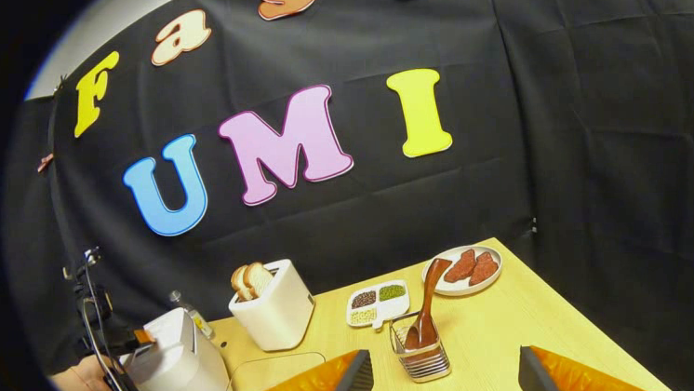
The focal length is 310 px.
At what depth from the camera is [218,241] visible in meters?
0.939

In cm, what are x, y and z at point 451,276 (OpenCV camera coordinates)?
(24.5, 22.0, 65.6)

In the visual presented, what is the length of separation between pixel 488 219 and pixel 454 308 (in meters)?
0.504

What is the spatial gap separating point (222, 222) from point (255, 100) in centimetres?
44.1

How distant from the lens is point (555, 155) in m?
0.763

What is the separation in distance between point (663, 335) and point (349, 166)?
45.10 inches

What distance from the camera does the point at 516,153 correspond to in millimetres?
896

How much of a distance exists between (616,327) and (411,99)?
3.604 ft

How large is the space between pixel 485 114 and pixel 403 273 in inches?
25.02

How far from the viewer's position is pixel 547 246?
886 millimetres

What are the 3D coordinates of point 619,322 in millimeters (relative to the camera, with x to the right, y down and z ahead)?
(834, 463, 565)

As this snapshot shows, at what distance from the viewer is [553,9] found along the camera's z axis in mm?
573

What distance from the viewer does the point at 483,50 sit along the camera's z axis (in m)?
0.841

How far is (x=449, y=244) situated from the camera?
946mm

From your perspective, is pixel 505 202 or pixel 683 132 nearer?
pixel 683 132

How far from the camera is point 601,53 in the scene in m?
0.483

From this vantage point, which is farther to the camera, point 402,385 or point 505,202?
point 505,202

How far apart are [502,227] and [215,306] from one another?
3.662 feet

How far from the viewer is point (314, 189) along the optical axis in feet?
2.999

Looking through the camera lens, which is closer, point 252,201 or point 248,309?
point 248,309

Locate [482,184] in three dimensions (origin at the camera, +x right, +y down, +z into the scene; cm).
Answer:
(44.4, -4.6, 91.4)
